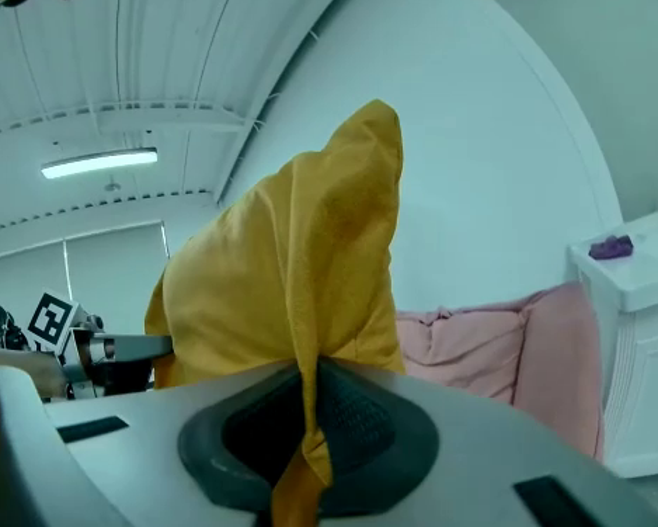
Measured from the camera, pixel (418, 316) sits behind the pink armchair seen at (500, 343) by 0.6 ft.
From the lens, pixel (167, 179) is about 8.1 ft away.
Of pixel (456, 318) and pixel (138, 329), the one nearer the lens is pixel (456, 318).
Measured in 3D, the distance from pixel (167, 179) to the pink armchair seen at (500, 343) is 12.2 ft.
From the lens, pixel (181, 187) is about 9.4 ft away.
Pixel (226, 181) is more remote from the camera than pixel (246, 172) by 1.6 ft.
